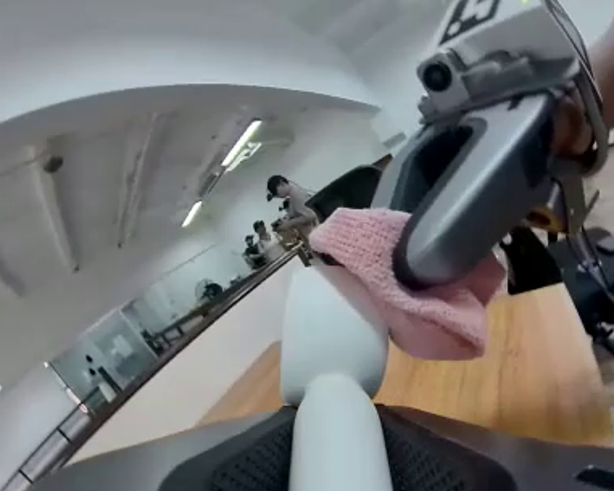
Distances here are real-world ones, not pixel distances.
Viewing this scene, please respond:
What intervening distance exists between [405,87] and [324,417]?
4565 mm

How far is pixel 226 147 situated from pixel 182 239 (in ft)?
9.37

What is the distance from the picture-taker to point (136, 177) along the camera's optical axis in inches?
147.94

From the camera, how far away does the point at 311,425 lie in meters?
0.07

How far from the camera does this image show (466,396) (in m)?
0.27

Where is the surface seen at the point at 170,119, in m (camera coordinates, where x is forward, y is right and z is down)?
(3.157, -1.944, -1.832)

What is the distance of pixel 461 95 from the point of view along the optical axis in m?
0.11

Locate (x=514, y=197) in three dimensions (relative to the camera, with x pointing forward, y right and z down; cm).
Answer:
(7.2, 7.5, -2.1)

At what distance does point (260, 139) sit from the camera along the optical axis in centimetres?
464.5

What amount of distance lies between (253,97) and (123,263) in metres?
5.20

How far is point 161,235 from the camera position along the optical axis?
5779mm

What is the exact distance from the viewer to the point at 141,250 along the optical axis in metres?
5.35

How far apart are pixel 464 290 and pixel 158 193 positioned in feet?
18.98

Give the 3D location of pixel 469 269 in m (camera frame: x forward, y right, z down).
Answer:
(0.075, 0.058, 0.007)

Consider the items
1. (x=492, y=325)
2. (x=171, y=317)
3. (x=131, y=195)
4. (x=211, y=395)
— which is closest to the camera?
(x=492, y=325)

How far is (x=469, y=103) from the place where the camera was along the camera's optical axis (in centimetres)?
11.0

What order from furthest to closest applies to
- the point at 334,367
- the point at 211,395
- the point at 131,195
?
1. the point at 131,195
2. the point at 211,395
3. the point at 334,367

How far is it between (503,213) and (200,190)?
5924 mm

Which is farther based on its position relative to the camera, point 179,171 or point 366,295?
point 179,171

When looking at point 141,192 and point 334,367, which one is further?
point 141,192

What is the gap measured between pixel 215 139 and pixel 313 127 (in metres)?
1.85

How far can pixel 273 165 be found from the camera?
16.814 ft

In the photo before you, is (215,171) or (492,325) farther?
(215,171)
